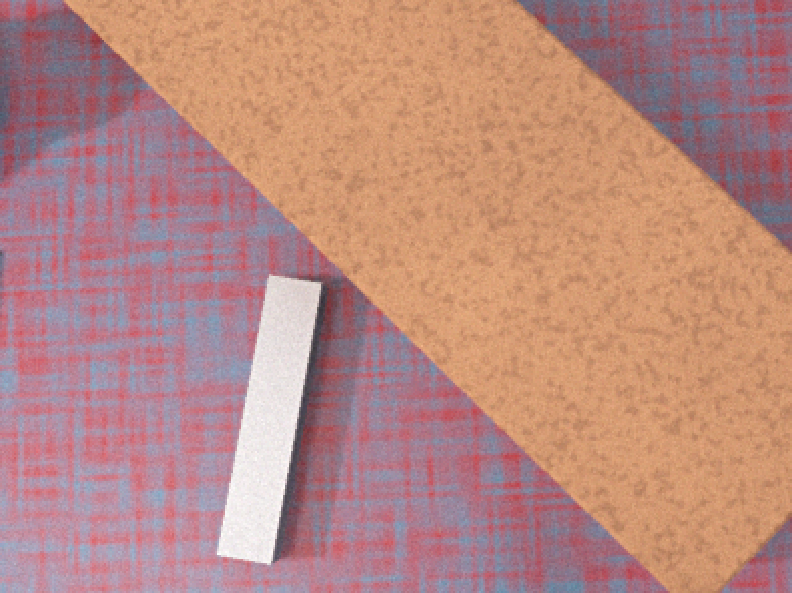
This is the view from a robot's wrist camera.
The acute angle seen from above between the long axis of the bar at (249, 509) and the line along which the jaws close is 80 deg.
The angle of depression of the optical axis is 79 deg.
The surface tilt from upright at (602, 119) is 90 deg.
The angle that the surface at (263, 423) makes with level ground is 0 deg.
